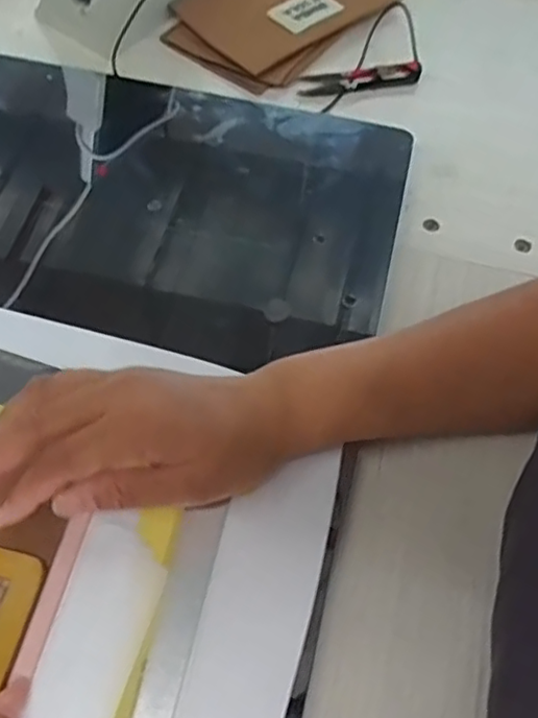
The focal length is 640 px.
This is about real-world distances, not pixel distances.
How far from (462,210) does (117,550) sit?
1.163 feet

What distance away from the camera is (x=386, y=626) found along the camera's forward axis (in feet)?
1.10

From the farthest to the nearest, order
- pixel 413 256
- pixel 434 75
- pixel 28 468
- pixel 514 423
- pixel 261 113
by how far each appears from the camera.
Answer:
pixel 434 75 → pixel 261 113 → pixel 413 256 → pixel 514 423 → pixel 28 468

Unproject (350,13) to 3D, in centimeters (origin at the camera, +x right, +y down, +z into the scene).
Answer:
(7.1, -29.8, 61.4)

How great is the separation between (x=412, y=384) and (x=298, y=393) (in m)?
0.06

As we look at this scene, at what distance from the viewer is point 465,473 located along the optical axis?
0.39 m

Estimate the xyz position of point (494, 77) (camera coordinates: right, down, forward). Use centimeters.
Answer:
(19.0, -23.2, 58.7)

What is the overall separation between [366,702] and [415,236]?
32.3 cm

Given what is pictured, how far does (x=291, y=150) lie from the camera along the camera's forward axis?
1.698 feet

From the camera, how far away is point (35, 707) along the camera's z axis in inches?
11.44

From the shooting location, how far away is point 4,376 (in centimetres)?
39.9

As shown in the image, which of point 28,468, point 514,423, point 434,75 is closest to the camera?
point 28,468

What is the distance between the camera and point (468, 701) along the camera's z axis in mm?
315

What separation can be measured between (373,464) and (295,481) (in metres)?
0.05

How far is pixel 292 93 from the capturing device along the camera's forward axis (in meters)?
0.57

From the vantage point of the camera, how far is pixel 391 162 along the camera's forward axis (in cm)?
51.5

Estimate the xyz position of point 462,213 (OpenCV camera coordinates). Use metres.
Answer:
(0.144, -0.105, 0.505)

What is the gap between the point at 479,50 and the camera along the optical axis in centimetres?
60.1

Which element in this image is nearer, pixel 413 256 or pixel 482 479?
pixel 482 479

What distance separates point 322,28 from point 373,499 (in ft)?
1.42

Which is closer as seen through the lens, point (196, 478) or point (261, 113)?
point (196, 478)

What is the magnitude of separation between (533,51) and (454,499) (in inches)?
16.90
